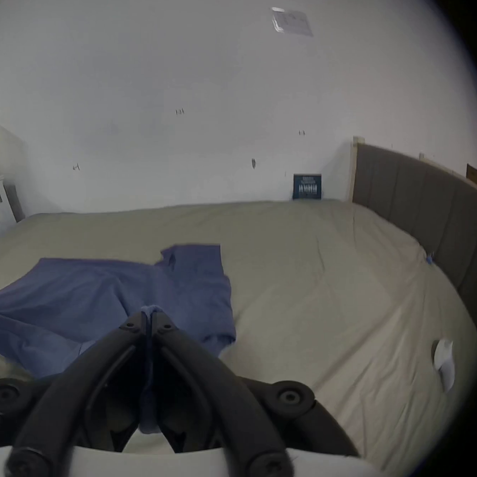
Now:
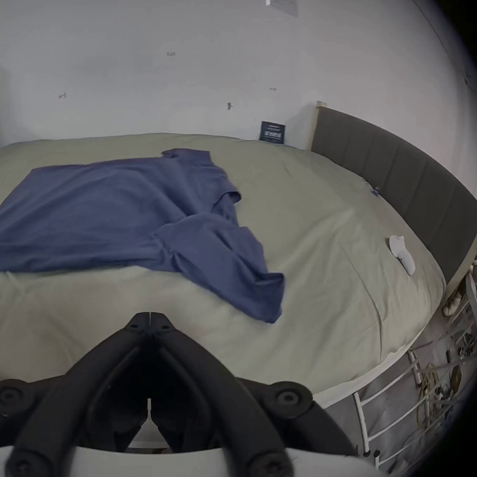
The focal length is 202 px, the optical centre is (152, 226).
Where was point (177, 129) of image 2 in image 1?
[198, 198]
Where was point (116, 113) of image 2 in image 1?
[130, 185]
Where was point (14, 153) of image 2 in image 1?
[30, 231]
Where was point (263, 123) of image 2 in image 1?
[296, 176]
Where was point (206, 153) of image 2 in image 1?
[215, 248]
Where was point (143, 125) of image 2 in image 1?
[160, 196]
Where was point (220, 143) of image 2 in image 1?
[243, 219]
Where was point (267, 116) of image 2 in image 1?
[299, 167]
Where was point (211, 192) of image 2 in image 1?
[199, 330]
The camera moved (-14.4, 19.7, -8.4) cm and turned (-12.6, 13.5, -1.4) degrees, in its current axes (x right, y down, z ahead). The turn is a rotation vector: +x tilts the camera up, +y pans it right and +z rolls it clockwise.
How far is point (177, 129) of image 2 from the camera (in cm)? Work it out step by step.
Same point in image 1: (198, 198)
Lens distortion: too large to triangulate
Depth by eye ≈ 109.4 cm
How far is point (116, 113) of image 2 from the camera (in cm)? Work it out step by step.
Same point in image 1: (130, 185)
Lens distortion: too large to triangulate
Depth by eye ≈ 104.8 cm
